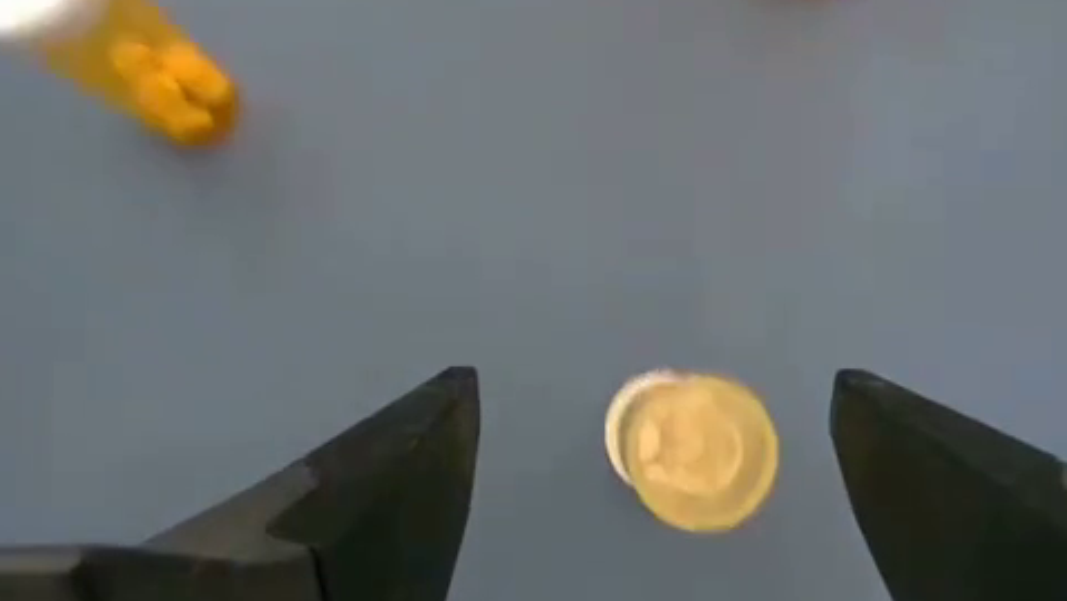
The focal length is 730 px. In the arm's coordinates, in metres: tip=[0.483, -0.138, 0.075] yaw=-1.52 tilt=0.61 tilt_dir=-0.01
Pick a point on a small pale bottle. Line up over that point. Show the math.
Small pale bottle: at (693, 447)
Going straight down, the gripper lands at: (659, 399)
Offset right in the image ≈ 0.005 m
Offset up in the image ≈ -0.007 m
Image right, in the arm's axes = (cos(yaw), sin(yaw)) = (cos(-1.52), sin(-1.52)) = (0.051, -0.999)
Image up, in the arm's axes = (-sin(yaw), cos(yaw)) = (0.999, 0.051)
Move = offset right × image right + offset up × image up = 0.005 × (0.051, -0.999) + (-0.007) × (0.999, 0.051) = (-0.007, -0.005) m
Target = tip + move = (0.483, -0.138) + (-0.007, -0.005) = (0.476, -0.143) m
Distance to move = √((-0.007)² + (-0.005)²) = 0.009 m
Lined up already (within 0.02 m)? 0.009 < 0.02, so yes
